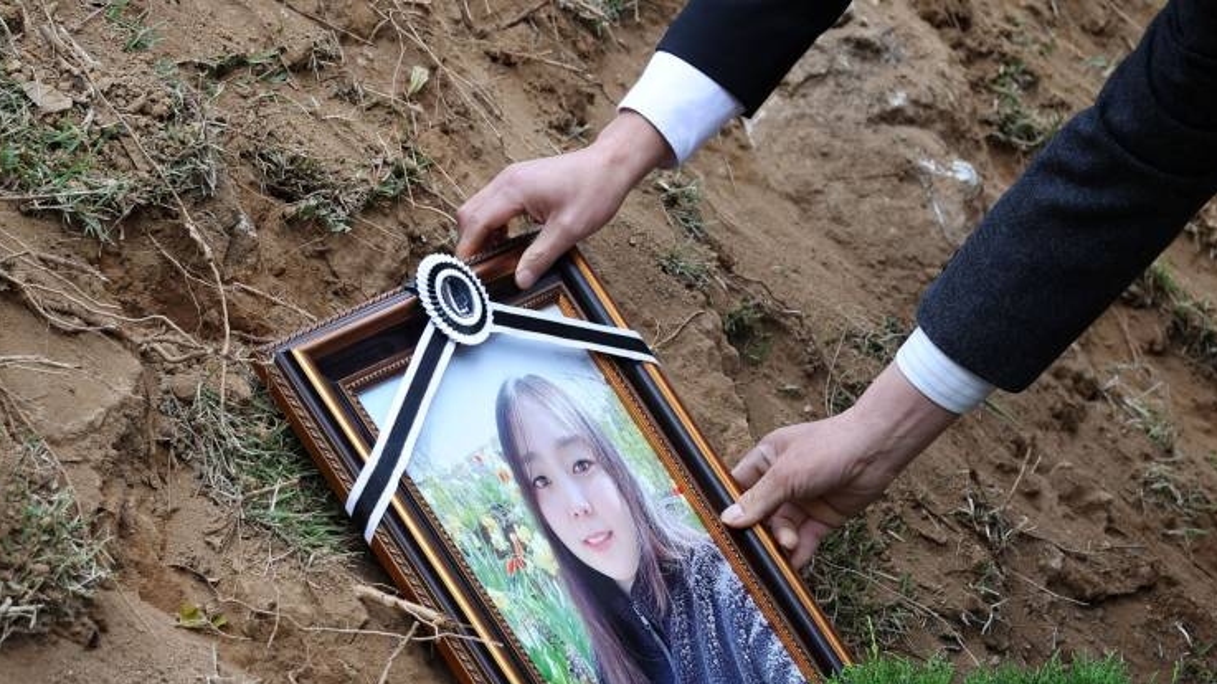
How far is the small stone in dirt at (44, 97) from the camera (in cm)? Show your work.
Edges: (22, 83), (68, 110)
Real size ≈ 9.3 cm
Size in pixels = √((68 - 22)² + (110 - 83)²) = 53 px
Focal length ≈ 1550 px
Depth = focal length · real size / size in pixels = 1550 · 9.3 / 53 = 272.0 cm
